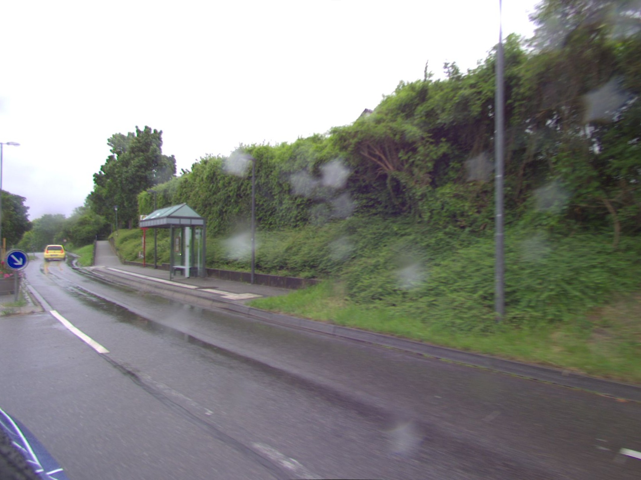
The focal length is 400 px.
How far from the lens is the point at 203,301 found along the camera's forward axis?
1149 cm

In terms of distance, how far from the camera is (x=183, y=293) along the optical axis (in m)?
12.7

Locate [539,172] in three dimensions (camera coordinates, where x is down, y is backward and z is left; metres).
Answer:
(-1.58, -9.37, -5.25)

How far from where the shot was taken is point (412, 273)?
27.8ft

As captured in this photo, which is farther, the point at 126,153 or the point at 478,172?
the point at 126,153

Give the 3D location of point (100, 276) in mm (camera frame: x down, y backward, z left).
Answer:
(1941, -22316, 11918)

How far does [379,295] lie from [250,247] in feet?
29.0

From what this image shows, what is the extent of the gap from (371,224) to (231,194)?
980 cm

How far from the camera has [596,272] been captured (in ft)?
20.4

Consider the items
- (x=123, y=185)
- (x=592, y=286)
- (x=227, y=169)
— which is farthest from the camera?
(x=123, y=185)

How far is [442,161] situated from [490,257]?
4156 millimetres

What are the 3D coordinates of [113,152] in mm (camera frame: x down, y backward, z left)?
(-10585, -50595, 25561)

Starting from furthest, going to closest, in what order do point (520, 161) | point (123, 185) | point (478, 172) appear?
point (123, 185) > point (478, 172) > point (520, 161)

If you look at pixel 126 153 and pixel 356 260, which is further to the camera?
pixel 126 153

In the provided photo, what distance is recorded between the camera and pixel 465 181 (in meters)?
10.0

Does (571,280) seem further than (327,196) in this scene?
No

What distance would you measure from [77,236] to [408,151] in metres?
76.9

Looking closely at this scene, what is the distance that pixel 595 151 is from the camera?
8.14m

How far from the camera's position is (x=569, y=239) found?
7.14 m

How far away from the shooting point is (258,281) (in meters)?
14.5

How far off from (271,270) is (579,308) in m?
10.2

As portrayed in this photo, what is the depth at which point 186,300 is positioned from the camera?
12508 mm

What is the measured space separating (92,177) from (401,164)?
5999 cm
